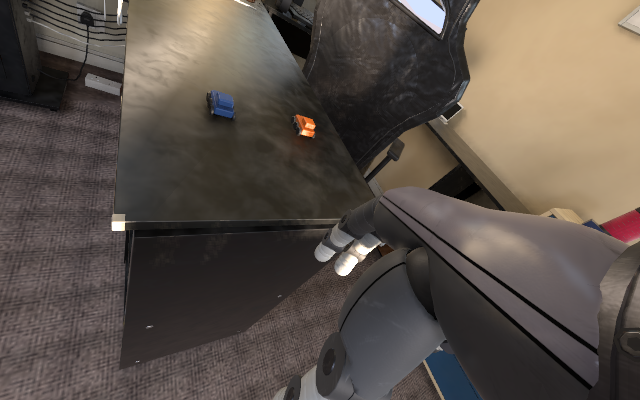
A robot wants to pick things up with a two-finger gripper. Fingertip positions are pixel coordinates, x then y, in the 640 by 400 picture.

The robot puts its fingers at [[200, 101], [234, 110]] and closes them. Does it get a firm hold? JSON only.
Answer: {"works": true}

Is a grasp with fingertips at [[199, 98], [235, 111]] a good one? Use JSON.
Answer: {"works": true}

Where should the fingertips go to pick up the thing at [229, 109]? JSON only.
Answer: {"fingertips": [[203, 104], [237, 113]]}

